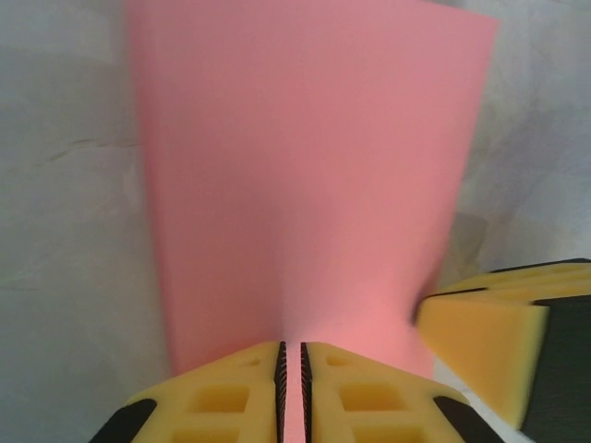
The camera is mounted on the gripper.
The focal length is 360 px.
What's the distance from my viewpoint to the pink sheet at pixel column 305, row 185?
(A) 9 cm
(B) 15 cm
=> A
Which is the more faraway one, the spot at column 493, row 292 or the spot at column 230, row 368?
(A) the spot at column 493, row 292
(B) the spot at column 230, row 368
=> A
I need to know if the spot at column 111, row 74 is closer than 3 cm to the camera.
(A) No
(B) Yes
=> A
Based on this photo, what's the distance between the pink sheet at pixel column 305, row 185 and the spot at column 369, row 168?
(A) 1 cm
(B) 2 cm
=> B
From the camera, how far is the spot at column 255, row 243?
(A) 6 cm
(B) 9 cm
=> B
